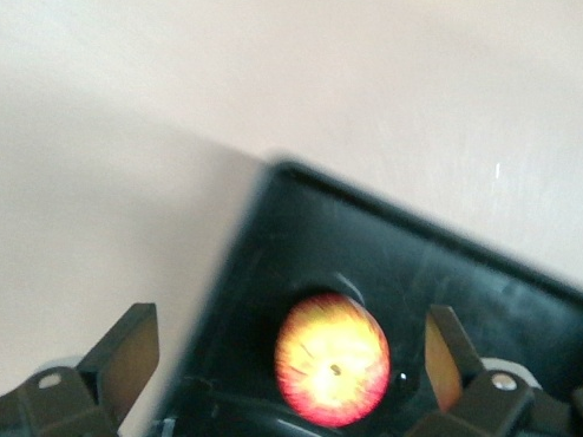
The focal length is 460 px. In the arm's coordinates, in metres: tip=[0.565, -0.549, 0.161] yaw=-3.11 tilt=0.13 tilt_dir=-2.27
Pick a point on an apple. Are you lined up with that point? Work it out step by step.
Apple: pixel (332, 345)
Spot straight below the gripper: (287, 249)
Offset right in the picture ~ 0.025 m
Offset up in the picture ~ -0.044 m
Picture right, in the arm's axes = (cos(yaw), sin(yaw)) = (cos(-3.11), sin(-3.11)) = (-1.000, -0.032)
Picture up, in the arm's axes = (-sin(yaw), cos(yaw)) = (0.032, -1.000)
Move = offset right * picture right + offset up * picture up = 0.025 * (-1.000, -0.032) + (-0.044) * (0.032, -1.000) = (-0.026, 0.043) m
Target = tip + move = (0.565, -0.549) + (-0.026, 0.043) = (0.539, -0.506) m
Distance to move = sqrt((-0.026)**2 + 0.043**2) = 0.050 m
Lined up (within 0.02 m)? 0.050 >= 0.02, so no
